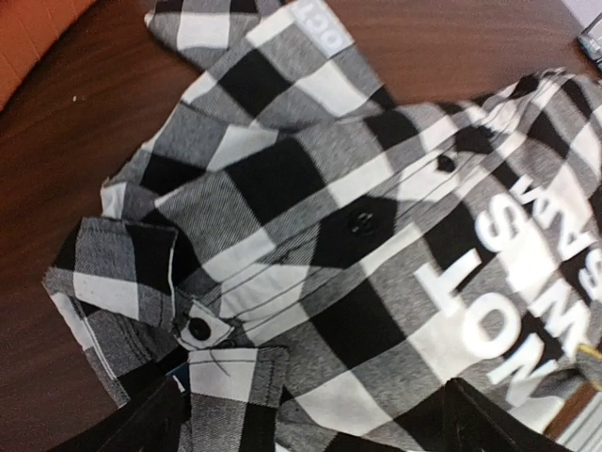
Compute the up-down displacement of the black button located at (362,221) from the gripper's pointing axis in the gripper frame. -> up: 0.030 m
Checking: how far is the black button located at (362,221) from my camera right now? -> 0.153 m
Is the cloth located at (340,251) within 0.01 m of the gripper's line of approach? Answer yes or no. -> no
Should the TCP slide left or right to align with the black button located at (362,221)? -> right
Determine if the end effector, advanced 0.13 m along its pointing direction, would still be short of the cloth located at (340,251). Answer yes or no. -> no
